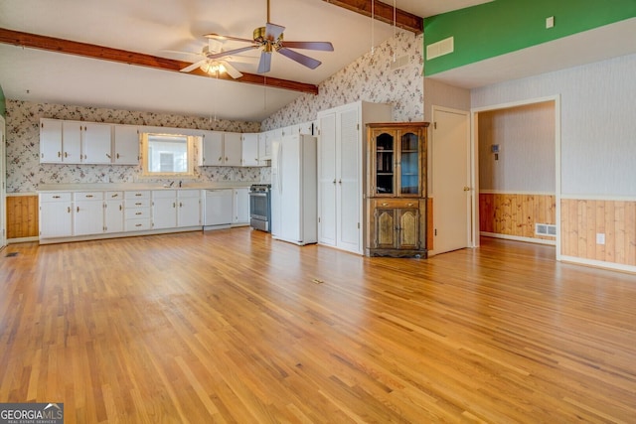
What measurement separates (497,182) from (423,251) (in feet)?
9.04

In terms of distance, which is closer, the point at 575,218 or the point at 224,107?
the point at 575,218

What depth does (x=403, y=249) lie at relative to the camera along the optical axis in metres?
4.98

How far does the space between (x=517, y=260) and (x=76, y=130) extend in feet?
25.0

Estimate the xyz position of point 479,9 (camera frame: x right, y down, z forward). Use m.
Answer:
(1.92, -2.41, 4.30)

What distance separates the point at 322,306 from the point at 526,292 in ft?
6.50

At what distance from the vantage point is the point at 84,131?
22.0 ft

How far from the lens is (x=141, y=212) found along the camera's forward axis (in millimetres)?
7141

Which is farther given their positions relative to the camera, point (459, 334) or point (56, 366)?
point (459, 334)

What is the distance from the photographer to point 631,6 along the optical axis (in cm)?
318

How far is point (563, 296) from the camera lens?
333 cm

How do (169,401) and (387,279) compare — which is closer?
(169,401)

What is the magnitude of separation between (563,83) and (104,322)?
18.8ft

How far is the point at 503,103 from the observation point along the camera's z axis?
5.25 metres

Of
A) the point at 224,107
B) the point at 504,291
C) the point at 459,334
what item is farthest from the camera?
the point at 224,107

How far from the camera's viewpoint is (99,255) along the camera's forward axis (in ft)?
17.6

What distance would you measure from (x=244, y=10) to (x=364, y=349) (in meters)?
4.05

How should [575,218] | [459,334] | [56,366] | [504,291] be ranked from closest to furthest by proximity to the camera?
1. [56,366]
2. [459,334]
3. [504,291]
4. [575,218]

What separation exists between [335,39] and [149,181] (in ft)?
16.1

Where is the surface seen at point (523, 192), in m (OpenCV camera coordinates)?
(3.58, -0.35, 6.30)

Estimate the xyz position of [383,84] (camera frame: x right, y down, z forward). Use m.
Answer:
(1.01, -1.97, 5.60)

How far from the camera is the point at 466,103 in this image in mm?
5598

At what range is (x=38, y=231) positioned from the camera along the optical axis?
6.59 m
